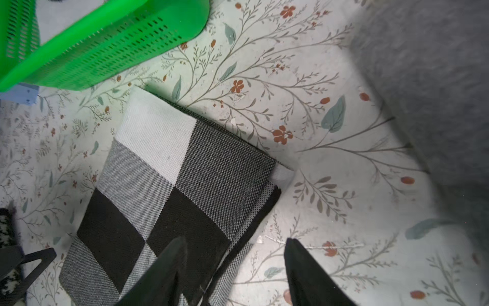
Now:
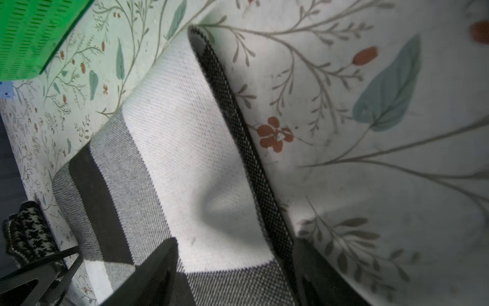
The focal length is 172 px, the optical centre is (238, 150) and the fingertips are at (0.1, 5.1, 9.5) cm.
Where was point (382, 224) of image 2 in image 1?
[337, 178]
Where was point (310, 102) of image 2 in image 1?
[301, 118]
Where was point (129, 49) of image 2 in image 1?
[188, 82]
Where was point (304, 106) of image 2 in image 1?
[299, 120]
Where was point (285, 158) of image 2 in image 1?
[288, 147]
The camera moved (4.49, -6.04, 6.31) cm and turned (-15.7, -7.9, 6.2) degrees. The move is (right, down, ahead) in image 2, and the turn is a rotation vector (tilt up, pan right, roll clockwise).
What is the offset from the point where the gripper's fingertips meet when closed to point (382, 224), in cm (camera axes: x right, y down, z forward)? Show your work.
Same point in image 1: (337, 178)
Lens distortion: small
Without the rotation = (337, 178) rotated by (15.7, 7.9, -6.2) degrees = (372, 118)
Parallax in y = 118 - 224 = -106 px
Pixels from centre = 118 - 150 = -32 px
Depth = (focal length * move down - pixels from centre * move ahead) / parallax = (172 * (-6.04) - (-32) * 6.31) / (-106) = (-1038.88 - (-201.92)) / (-106) = -836.96 / (-106) = 7.9 cm
Right of the camera ≈ 6.7 cm
Down from the camera ≈ 3.2 cm
Offset = (right, down, depth) - fingertips = (6.7, 3.2, 7.9) - (0.1, 5.1, 9.5) = (6.6, -1.9, -1.6) cm
Between the fingers? no
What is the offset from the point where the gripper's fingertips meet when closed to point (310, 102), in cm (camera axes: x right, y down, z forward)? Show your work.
Same point in image 1: (301, 118)
Lens distortion: small
Without the rotation = (301, 118) rotated by (15.7, 7.9, -6.2) degrees = (331, 51)
Parallax in y = 51 - 102 = -51 px
Pixels from centre = 51 - 150 = -99 px
Depth = (focal length * move down - pixels from centre * move ahead) / parallax = (172 * (-6.04) - (-99) * 6.31) / (-51) = (-1038.88 - (-624.69)) / (-51) = -414.19 / (-51) = 8.1 cm
Right of the camera ≈ 3.4 cm
Down from the camera ≈ -2.1 cm
Offset = (right, down, depth) - fingertips = (3.4, -2.1, 8.1) - (0.1, 5.1, 9.5) = (3.3, -7.2, -1.4) cm
Between the fingers? no
